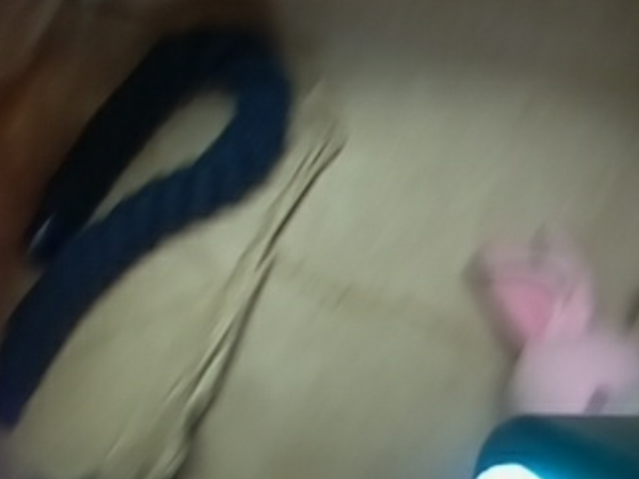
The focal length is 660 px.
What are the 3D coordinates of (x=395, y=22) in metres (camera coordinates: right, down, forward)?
(0.022, -0.063, 0.199)

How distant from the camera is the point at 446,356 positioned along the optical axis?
0.196 metres

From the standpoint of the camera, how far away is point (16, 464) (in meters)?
0.201

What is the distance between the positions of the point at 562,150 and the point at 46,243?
155mm

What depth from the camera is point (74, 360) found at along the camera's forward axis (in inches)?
8.02

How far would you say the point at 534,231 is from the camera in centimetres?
19.6

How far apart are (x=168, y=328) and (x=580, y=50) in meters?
0.143

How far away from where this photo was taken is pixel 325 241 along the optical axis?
202 millimetres

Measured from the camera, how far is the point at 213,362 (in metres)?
0.195

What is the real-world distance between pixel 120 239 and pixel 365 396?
8.6 centimetres

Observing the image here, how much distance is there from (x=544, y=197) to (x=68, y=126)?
148mm

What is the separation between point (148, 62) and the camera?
0.197m

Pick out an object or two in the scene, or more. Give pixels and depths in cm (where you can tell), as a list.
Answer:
- rope (156, 165)
- pink bunny (556, 334): 17.3 cm

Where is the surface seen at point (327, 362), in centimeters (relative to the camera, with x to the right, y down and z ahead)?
(0.3, 3.7, 19.9)

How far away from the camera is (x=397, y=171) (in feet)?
0.664
